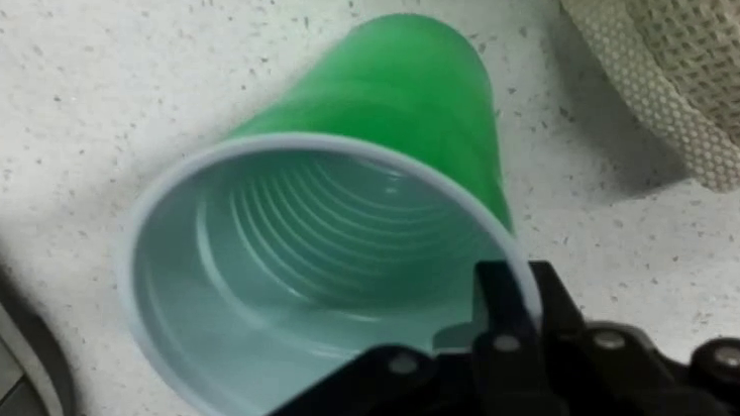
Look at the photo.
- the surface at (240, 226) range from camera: 19.1 centimeters
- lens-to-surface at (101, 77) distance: 27.2 centimeters
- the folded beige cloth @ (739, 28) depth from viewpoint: 17.9 centimeters
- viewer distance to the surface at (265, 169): 20.1 centimeters
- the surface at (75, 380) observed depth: 34.3 centimeters
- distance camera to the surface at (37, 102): 27.8 centimeters
